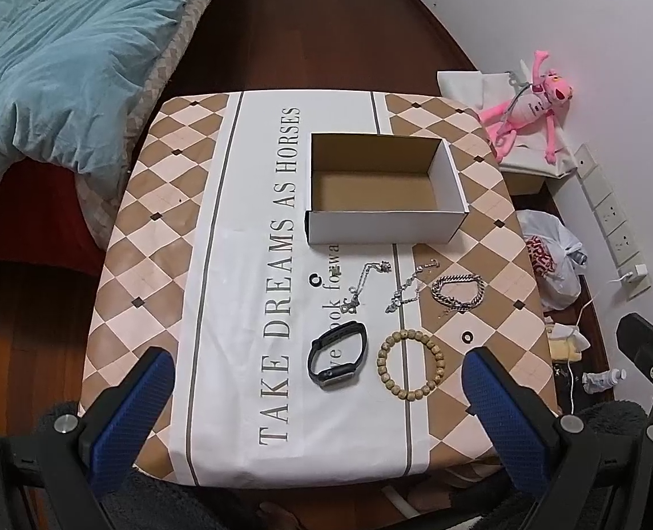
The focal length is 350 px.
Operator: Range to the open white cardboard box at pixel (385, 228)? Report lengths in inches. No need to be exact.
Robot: It's roughly 15 inches from the lens.
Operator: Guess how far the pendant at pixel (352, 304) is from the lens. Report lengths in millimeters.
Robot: Looks like 386 millimeters.
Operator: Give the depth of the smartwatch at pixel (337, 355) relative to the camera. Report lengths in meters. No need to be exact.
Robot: It's 0.36 meters away.
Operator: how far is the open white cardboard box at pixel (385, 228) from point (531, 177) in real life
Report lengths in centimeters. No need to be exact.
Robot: Just about 75 centimeters.
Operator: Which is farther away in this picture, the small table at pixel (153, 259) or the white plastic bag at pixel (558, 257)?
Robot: The more distant is the white plastic bag.
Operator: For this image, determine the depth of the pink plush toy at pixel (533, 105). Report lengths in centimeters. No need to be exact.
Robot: Approximately 81 centimeters.
